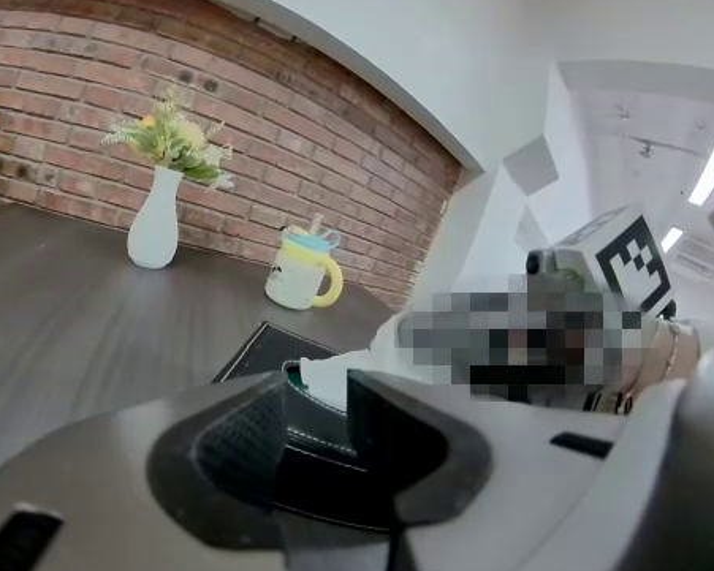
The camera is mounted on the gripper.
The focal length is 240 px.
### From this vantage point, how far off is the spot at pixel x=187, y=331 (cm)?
29.0 cm

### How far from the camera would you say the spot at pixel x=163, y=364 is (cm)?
21.8 cm

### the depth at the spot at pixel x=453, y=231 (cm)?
107.9 cm

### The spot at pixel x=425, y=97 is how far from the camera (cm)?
64.4 cm

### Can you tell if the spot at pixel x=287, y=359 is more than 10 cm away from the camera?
yes

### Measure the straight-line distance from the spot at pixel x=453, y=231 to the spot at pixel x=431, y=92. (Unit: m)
0.607 m

